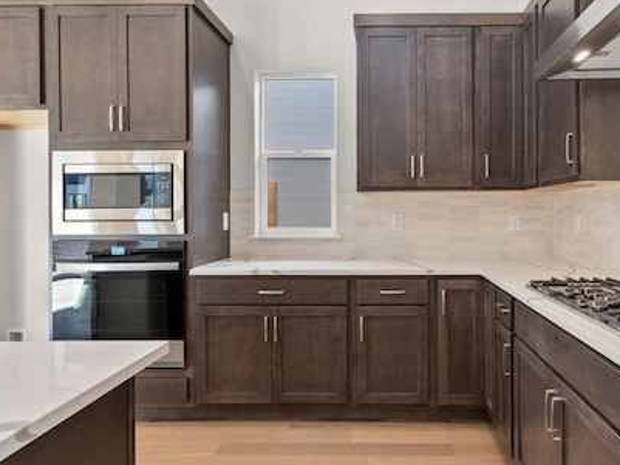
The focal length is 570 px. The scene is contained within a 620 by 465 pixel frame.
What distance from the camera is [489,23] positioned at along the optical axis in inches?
136

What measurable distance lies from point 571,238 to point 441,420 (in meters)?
1.38

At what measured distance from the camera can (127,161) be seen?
11.4 ft

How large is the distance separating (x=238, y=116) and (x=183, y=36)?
2.62 feet

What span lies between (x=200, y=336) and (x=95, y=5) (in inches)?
79.2

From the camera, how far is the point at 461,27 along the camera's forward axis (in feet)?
11.5

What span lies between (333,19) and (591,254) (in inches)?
91.7

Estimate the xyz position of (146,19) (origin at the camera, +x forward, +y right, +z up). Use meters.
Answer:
(3.44, -0.94, 1.24)

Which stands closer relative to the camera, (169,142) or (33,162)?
(169,142)

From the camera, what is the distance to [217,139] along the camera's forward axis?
387cm

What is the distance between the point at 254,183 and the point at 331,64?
0.99 metres

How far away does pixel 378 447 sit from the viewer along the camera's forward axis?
10.0ft

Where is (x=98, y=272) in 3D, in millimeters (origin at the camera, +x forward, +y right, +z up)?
(3514, -1211, -228)

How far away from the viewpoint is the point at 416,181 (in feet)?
11.7

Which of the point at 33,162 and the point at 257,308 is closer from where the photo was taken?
the point at 257,308

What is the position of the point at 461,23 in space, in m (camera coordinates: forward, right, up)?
(3.48, 0.95, 1.31)

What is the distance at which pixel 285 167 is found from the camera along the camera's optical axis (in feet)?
13.5

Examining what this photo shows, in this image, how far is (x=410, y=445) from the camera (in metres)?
3.06

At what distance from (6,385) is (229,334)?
2299 millimetres

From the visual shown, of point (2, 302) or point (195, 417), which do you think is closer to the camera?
point (195, 417)

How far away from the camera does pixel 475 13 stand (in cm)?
372
